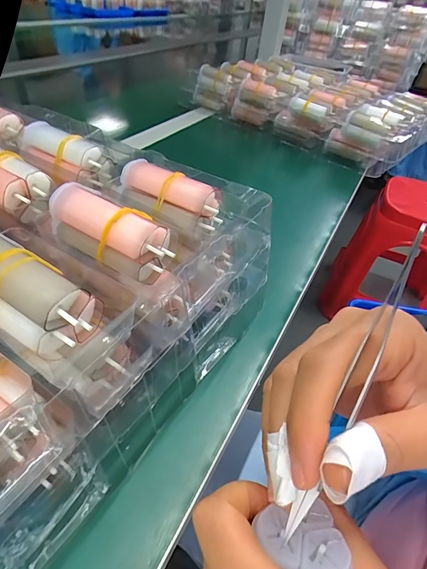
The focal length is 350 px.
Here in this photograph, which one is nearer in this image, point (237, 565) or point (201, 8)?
point (237, 565)

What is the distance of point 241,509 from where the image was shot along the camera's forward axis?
13.8cm

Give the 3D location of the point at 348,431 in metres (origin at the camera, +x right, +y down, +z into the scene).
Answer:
(0.047, 0.051, 0.122)

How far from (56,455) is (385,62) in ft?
3.526

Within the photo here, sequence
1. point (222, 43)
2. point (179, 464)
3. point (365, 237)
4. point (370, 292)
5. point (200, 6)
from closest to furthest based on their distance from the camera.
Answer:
point (179, 464), point (365, 237), point (370, 292), point (200, 6), point (222, 43)

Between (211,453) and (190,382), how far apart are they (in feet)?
0.145

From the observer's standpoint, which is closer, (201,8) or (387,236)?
(387,236)

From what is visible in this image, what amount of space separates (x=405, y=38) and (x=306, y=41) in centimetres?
24.1

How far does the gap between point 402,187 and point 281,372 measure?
115.8cm

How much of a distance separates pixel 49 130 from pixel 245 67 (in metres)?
0.528

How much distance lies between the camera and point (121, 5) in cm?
152.0

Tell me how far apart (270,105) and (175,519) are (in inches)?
22.33

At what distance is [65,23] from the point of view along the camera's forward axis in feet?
4.979

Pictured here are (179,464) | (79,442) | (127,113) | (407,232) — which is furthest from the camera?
(127,113)

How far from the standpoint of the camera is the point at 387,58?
86.3 cm

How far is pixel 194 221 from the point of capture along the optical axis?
208 millimetres

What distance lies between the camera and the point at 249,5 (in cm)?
191.6

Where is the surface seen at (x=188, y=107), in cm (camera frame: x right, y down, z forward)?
(-4.7, -33.5, 66.0)

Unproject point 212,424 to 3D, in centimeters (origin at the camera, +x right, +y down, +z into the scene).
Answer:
(-0.1, 8.6, 21.5)

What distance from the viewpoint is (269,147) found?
57.1 cm

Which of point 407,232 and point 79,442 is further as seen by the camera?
point 407,232

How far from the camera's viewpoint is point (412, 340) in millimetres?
137

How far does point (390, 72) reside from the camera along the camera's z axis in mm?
890
